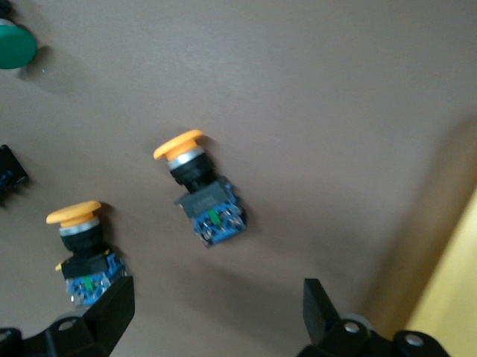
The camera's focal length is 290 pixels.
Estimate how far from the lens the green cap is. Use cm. Roughly 21.0 centimetres.
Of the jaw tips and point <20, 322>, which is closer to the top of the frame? The jaw tips are nearer the top of the frame than point <20, 322>.
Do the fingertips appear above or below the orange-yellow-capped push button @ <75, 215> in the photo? In the photo, the fingertips are below the orange-yellow-capped push button @ <75, 215>.
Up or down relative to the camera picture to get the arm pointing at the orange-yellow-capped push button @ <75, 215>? In the picture, up.
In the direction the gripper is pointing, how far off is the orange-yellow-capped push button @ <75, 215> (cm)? Estimated 5.2 centimetres.
